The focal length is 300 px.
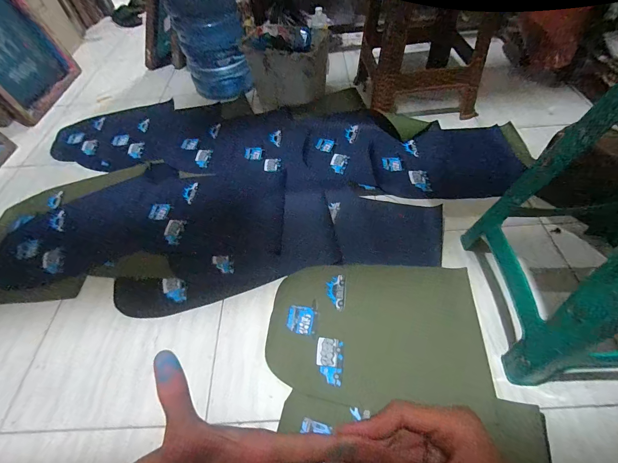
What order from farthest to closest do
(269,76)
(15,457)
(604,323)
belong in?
(269,76), (15,457), (604,323)

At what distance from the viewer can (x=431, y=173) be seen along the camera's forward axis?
90.9cm

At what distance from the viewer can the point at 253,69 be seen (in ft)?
3.483

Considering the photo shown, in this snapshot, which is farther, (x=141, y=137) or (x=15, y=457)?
(x=141, y=137)

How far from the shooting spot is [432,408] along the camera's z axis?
8.74 inches

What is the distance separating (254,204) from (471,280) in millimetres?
590

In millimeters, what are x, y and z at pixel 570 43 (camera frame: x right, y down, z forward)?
(884, -636, 1028)

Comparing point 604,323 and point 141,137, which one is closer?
point 604,323

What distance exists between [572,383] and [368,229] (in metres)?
0.499

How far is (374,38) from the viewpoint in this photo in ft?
3.693

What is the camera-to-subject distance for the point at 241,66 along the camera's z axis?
1199mm

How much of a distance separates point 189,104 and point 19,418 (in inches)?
45.28

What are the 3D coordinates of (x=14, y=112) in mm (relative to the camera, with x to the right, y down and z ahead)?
(-1188, -480, 1231)

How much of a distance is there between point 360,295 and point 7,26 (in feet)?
5.766

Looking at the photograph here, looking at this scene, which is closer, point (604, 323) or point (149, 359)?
point (604, 323)

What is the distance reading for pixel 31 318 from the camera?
0.718m

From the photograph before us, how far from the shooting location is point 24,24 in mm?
1302

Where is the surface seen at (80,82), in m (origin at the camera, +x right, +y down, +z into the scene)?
(-1.136, -0.745, 1.518)

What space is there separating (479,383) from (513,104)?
1.019m

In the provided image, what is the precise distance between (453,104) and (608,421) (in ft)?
3.165

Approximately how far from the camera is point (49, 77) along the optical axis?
1.405m

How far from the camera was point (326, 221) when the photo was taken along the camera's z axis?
0.826 meters

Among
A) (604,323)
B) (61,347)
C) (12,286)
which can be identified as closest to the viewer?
(604,323)
